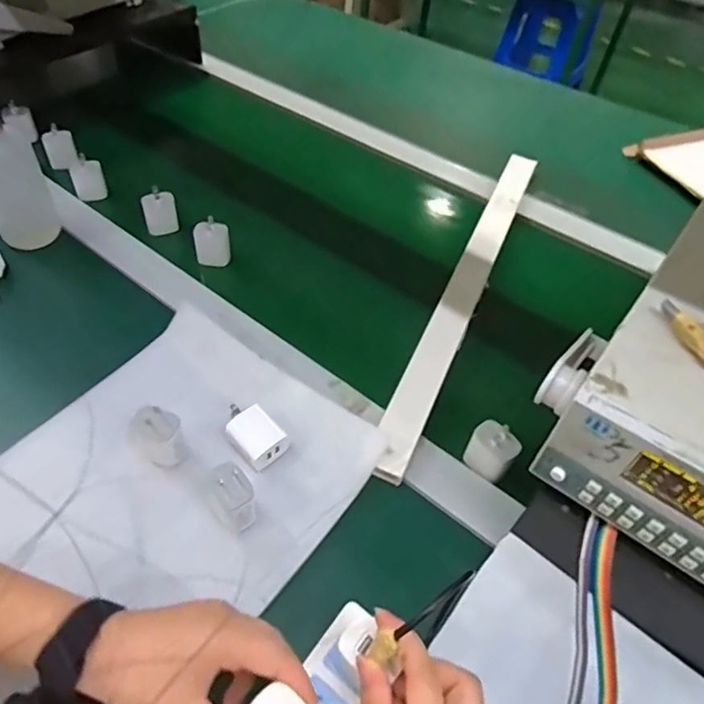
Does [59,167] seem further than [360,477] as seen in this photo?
Yes

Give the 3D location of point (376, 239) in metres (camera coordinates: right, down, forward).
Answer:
(0.031, -0.151, 0.742)

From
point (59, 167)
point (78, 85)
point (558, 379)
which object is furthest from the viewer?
point (78, 85)

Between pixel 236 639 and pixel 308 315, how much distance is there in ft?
1.576

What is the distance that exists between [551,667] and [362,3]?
8.776 ft

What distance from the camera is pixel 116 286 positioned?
631 mm

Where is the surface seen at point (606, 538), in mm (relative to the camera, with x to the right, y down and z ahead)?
(170, 124, 395)

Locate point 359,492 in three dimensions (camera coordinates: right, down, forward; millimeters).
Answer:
(5, 123, 500)

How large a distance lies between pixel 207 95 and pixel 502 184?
0.588 metres

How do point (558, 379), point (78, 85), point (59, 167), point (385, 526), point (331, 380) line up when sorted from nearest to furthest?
1. point (558, 379)
2. point (385, 526)
3. point (331, 380)
4. point (59, 167)
5. point (78, 85)

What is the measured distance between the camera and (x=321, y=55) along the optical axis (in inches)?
49.69

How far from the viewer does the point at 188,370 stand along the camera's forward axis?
54.5 cm

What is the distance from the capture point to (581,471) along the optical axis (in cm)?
37.8

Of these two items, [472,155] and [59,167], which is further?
[472,155]

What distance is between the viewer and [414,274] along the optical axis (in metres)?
0.767

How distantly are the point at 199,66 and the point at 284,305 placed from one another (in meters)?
0.572

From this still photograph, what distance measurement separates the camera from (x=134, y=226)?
2.415 ft

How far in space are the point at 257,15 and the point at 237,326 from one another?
98.8 cm

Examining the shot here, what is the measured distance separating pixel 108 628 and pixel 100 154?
0.780 meters

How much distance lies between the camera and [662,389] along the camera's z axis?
1.156ft

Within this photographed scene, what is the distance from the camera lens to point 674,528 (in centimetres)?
35.7

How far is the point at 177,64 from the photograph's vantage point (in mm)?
1022

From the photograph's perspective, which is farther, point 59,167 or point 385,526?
point 59,167
